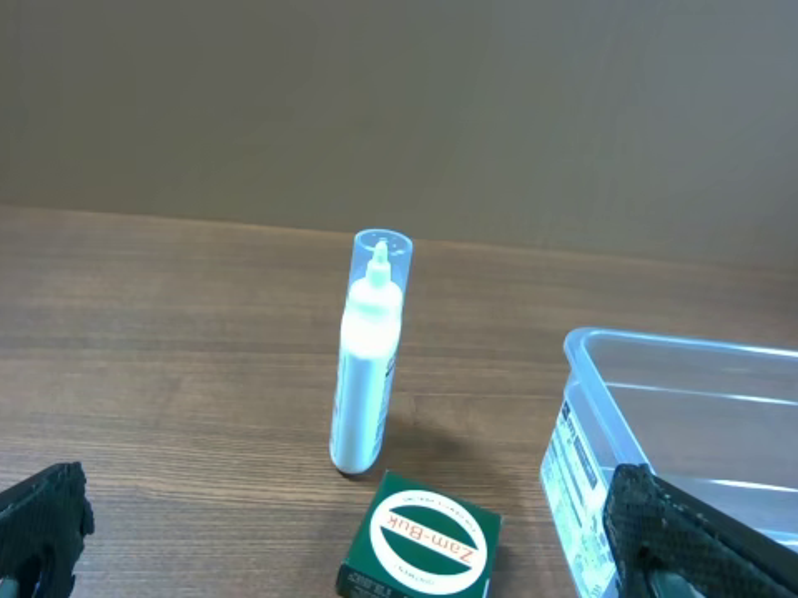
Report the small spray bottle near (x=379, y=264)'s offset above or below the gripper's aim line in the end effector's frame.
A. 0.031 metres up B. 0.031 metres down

B

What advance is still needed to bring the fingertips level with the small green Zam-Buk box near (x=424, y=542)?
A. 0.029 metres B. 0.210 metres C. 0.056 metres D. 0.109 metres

D

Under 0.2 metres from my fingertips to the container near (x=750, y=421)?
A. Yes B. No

B

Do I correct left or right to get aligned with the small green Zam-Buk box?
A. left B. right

B

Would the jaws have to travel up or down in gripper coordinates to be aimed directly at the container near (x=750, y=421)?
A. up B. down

B

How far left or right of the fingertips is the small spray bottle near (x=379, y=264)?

0.015 metres to the right

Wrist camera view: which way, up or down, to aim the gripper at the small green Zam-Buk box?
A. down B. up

A

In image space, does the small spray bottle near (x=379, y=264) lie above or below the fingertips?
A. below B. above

B

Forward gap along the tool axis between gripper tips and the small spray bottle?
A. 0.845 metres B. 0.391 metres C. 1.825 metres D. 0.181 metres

D

